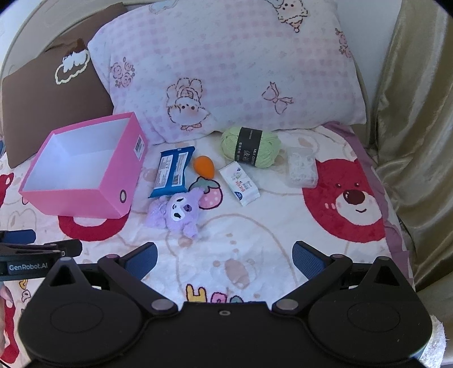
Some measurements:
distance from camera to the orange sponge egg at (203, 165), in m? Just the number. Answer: 0.413
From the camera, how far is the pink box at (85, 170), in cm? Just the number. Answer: 45.8
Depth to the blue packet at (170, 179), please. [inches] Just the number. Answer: 16.1
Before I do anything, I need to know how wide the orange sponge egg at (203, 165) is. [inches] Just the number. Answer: 1.7
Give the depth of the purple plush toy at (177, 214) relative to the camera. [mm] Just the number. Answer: 361
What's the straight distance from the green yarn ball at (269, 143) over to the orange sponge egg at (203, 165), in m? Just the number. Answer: 0.136
